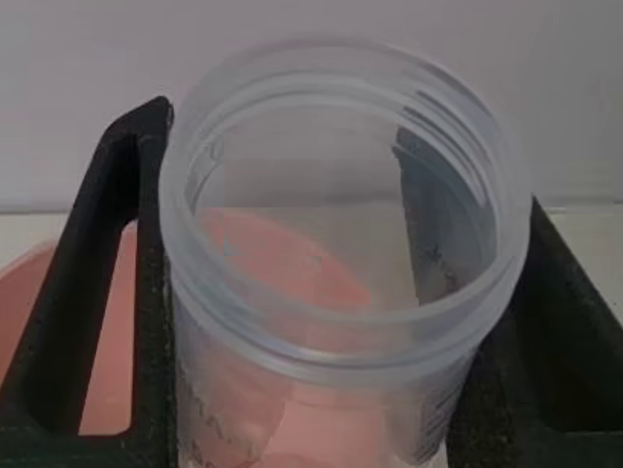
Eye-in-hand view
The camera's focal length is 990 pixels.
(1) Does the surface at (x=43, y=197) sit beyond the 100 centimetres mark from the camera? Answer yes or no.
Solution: no
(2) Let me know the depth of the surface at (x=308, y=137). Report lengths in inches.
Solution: around 4.6 inches
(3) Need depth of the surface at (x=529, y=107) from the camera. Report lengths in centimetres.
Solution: around 38.9 centimetres
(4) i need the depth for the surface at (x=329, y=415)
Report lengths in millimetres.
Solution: around 94 millimetres
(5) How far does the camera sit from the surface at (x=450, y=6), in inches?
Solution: around 13.7 inches
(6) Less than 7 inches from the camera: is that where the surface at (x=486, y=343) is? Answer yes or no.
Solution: yes
